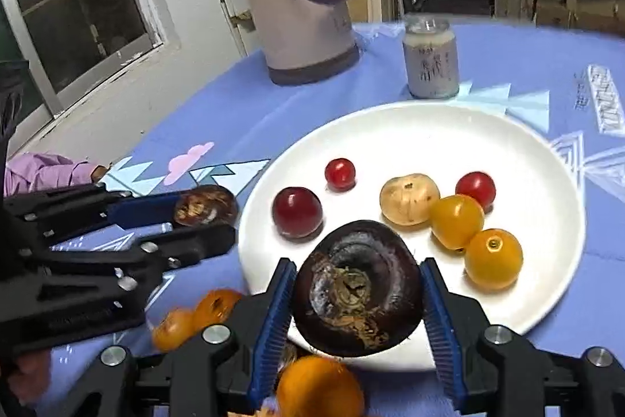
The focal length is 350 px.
Q: With pixel x increasing to the right, is the cloth @ (56, 174)'s x-coordinate minus the image centre's x positive or negative?
A: negative
Q: If the camera moved only as far as the chestnut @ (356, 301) is away, would it still fall short of the orange @ (321, 397)?
A: yes
Q: With only the camera's flash lighting them and equally reflective surfaces, which should I tell someone will look dimmer, the chestnut or the orange @ (321, 397)?
A: the orange
